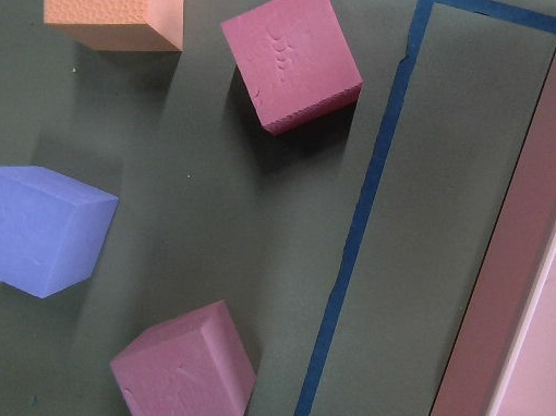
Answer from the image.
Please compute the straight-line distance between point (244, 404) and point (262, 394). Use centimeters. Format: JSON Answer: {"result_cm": 4.6}
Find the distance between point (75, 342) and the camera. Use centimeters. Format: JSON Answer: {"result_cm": 36.2}
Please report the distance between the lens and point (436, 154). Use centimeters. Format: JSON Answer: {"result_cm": 32.3}
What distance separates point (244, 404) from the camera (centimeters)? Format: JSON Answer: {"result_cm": 30.6}
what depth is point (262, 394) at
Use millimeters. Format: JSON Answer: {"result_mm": 349}
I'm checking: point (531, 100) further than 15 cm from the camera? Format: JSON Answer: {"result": true}
